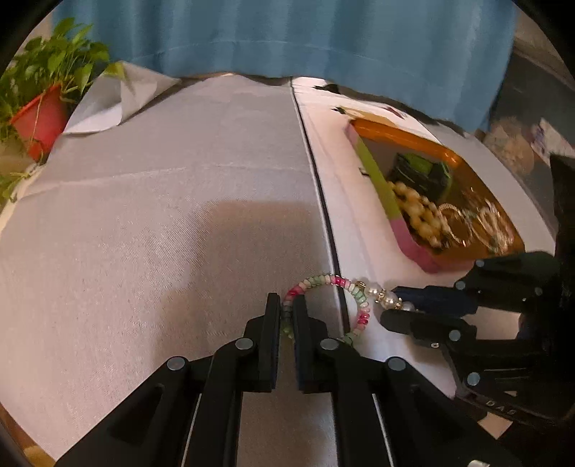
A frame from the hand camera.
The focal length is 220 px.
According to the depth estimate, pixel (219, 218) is 7 inches from the camera.
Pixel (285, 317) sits 5 inches from the camera.
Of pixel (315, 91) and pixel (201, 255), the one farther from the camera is pixel (315, 91).
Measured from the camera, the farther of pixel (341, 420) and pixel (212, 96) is pixel (212, 96).
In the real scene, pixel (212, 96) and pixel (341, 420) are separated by 19 inches, point to point.
